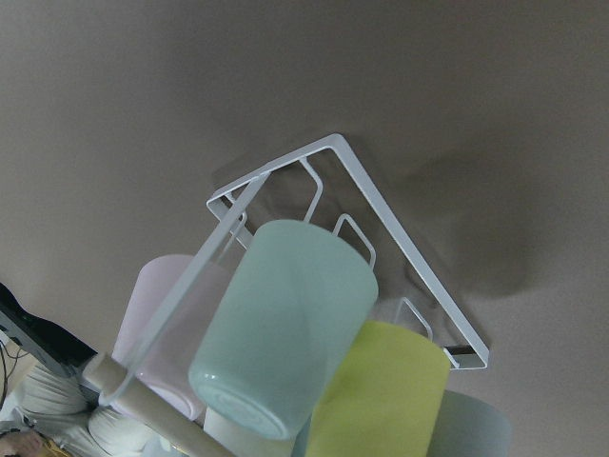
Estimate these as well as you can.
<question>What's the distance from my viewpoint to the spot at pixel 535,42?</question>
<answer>200mm</answer>
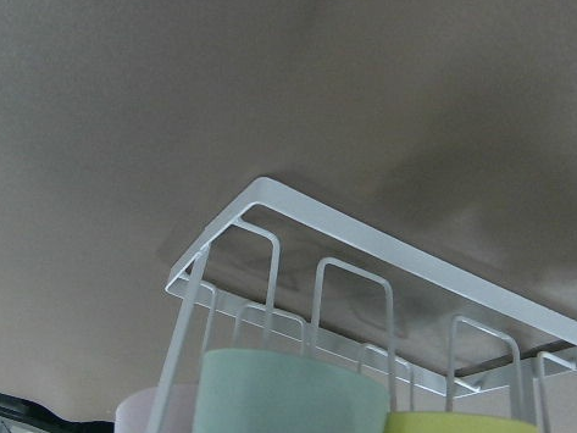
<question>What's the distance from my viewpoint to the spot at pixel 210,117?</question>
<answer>227mm</answer>
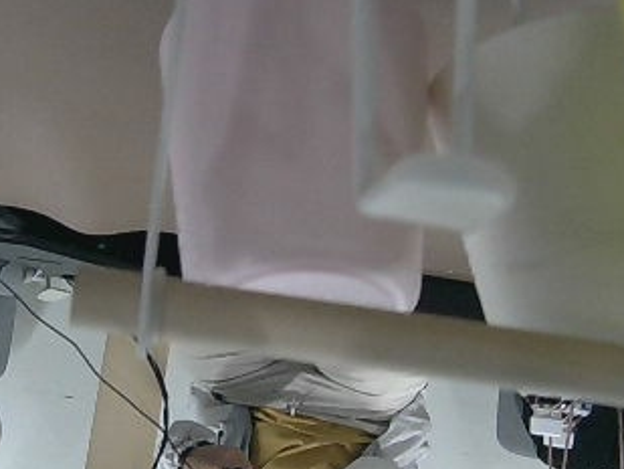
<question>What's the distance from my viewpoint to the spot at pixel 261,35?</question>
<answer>240mm</answer>
